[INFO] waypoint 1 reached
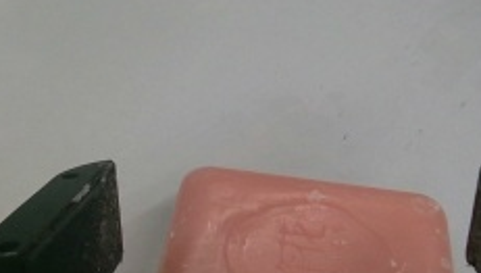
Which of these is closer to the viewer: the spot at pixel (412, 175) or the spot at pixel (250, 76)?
the spot at pixel (412, 175)
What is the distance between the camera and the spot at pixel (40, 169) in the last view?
15.8 cm
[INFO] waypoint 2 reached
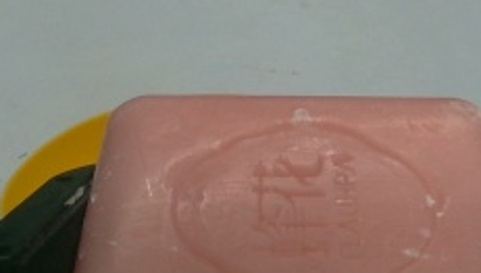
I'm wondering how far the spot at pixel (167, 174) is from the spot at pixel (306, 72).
21.8 cm
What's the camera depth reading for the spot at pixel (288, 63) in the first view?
19.2 cm
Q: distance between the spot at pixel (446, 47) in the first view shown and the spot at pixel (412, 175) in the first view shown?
7.4 cm
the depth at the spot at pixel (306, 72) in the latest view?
28.3 cm
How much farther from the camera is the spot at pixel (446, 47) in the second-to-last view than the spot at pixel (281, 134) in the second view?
12.2 cm
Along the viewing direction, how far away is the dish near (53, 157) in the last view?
17.4 cm
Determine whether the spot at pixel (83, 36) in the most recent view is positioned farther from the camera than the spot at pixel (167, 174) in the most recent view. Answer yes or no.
yes
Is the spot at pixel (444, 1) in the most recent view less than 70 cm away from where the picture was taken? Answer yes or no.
yes
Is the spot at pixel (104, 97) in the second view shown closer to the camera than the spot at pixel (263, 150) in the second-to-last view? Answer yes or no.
no
